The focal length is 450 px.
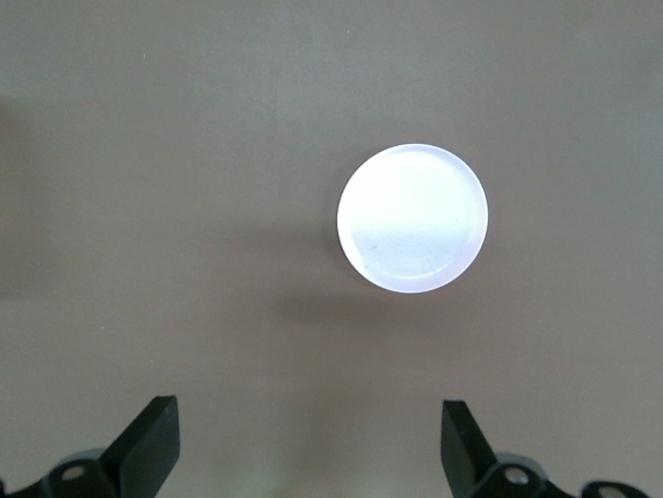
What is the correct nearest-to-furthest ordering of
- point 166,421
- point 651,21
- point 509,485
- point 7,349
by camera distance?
point 509,485, point 166,421, point 651,21, point 7,349

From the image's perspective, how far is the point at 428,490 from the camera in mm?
652

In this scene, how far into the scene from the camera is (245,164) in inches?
21.85

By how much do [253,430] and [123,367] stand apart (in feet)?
0.649

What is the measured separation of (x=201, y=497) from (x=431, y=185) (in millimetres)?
554

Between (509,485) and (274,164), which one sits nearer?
(509,485)

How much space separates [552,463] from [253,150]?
607 millimetres

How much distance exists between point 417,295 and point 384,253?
73 millimetres

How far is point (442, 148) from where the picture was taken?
1.795ft

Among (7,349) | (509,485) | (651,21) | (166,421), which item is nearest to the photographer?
(509,485)

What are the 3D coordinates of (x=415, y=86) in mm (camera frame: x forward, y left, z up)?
(532, -101, 194)

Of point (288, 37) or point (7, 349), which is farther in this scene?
point (7, 349)

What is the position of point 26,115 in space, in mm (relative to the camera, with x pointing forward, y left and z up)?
(546, 369, 161)

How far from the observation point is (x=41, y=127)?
549mm

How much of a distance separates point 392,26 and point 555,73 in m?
0.204

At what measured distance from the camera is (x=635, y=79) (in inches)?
20.70

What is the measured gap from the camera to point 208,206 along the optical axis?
0.567m

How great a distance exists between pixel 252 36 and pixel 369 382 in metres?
0.464

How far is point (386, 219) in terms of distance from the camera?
565 mm

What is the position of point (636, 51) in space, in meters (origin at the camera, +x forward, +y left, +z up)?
(0.519, -0.365, 0.235)

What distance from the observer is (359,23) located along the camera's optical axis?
20.40 inches

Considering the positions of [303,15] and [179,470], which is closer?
[303,15]

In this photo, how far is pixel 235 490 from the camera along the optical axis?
25.84 inches
